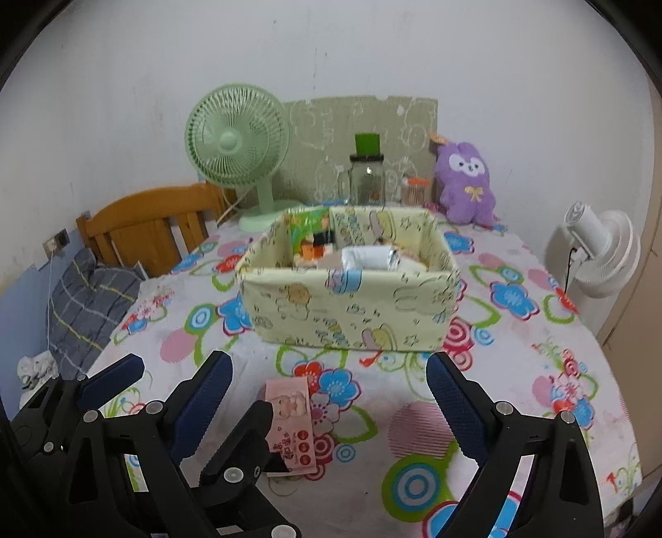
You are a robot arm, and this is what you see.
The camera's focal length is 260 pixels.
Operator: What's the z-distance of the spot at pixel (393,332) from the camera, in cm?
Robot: Close to 22.4 centimetres.
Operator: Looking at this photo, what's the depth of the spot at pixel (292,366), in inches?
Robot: About 9.6 inches from the camera.
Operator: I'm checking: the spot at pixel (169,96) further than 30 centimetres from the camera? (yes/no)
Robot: Yes
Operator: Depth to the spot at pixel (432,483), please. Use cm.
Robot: It's about 13.4 centimetres away.
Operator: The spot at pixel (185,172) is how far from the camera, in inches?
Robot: It's about 25.3 inches away.
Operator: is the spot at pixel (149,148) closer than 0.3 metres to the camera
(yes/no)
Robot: No
